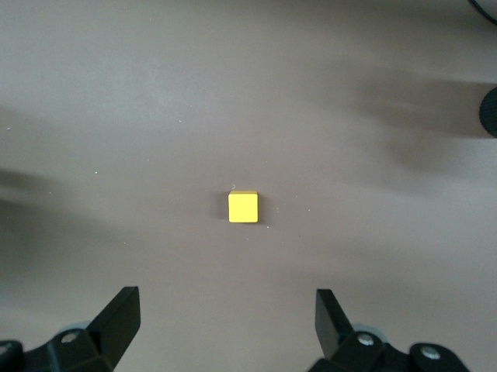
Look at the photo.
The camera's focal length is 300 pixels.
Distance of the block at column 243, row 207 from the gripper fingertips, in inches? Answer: 13.9
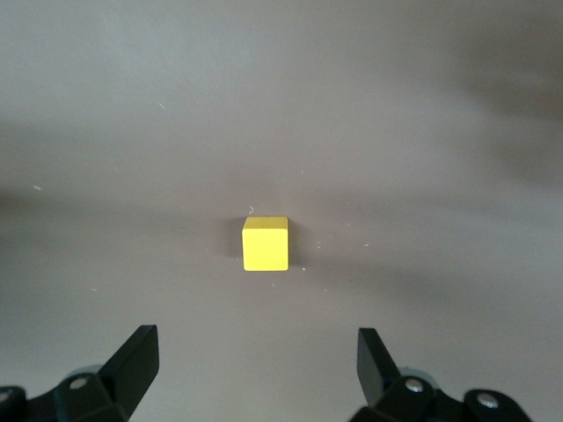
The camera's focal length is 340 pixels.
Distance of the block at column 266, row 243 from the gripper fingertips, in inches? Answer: 8.4
